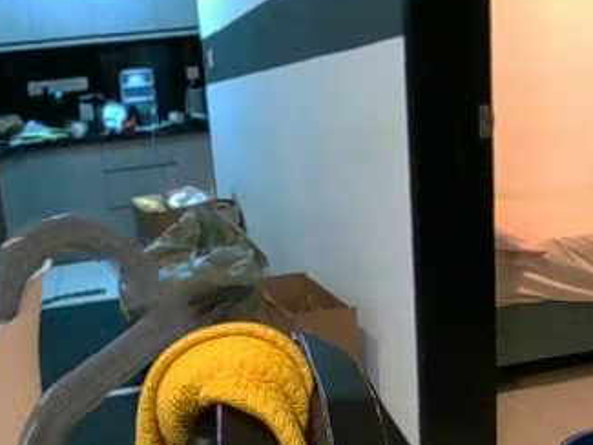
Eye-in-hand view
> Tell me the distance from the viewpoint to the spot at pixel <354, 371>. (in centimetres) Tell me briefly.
9.7 cm, roughly.
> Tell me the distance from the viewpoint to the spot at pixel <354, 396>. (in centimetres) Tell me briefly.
Close to 9.0 cm.
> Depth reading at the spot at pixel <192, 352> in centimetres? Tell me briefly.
It's 9.0 cm away.
